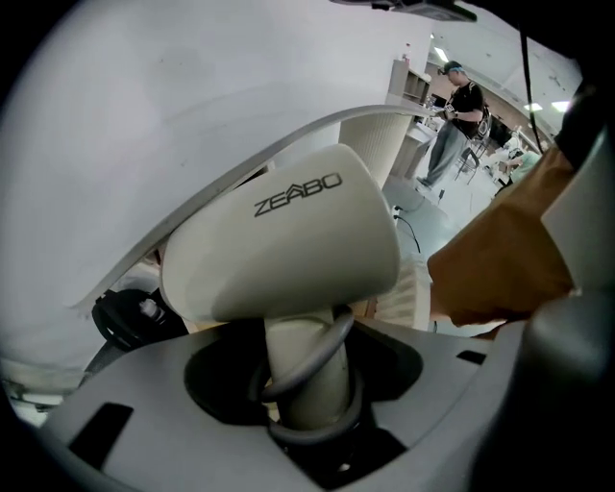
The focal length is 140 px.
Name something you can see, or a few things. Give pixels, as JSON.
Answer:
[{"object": "grey cord", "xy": [322, 341]}, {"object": "hair dryer", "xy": [287, 240]}]

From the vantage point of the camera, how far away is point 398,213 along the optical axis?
0.812 m

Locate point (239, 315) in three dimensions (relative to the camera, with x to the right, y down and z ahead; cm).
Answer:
(-3.6, 3.8, 7.1)

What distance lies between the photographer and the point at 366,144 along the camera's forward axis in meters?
0.403

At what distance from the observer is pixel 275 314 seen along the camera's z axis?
7.0 cm

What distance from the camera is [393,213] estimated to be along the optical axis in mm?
807

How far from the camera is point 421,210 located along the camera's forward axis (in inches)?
33.64

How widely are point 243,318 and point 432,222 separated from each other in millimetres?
1190

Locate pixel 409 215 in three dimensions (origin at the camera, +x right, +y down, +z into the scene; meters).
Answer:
(0.681, -0.201, 0.827)

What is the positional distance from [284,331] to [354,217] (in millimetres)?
61

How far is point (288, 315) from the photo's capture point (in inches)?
2.74

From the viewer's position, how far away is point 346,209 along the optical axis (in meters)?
0.052

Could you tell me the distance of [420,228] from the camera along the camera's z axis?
0.783 m

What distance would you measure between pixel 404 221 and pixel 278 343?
0.987m
